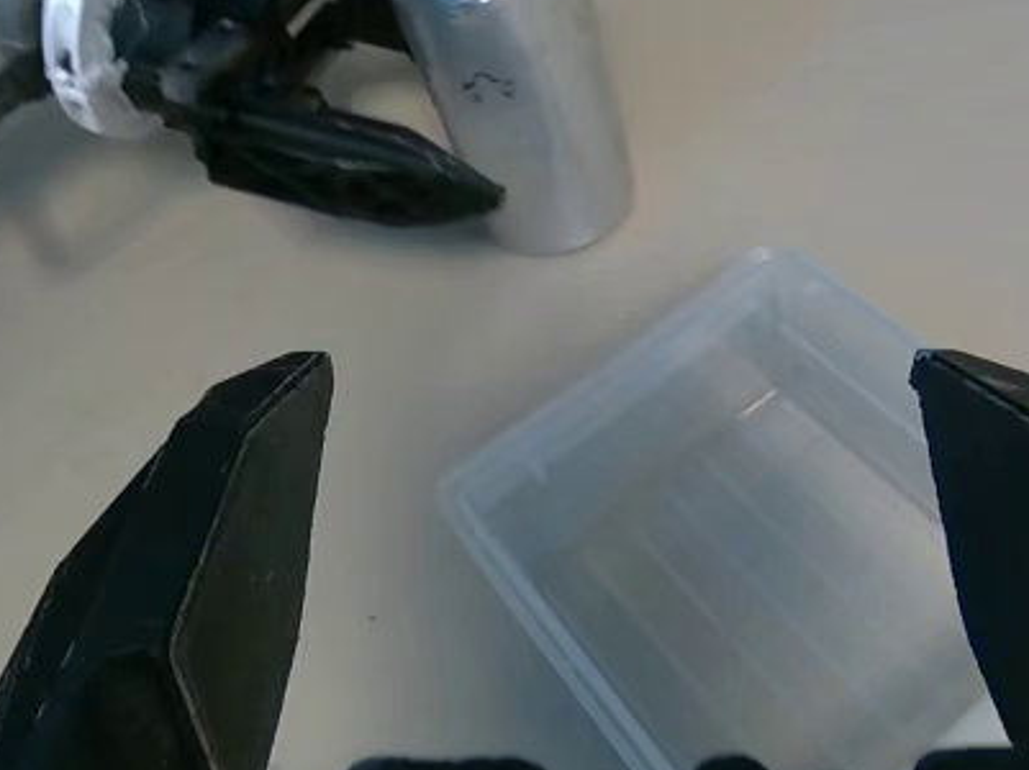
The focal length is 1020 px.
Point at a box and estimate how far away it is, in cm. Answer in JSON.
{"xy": [724, 535], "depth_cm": 24.1}
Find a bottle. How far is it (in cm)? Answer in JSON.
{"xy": [509, 50], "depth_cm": 25.6}
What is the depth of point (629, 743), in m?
0.213
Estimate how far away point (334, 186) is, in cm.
28.3
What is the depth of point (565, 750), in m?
0.216
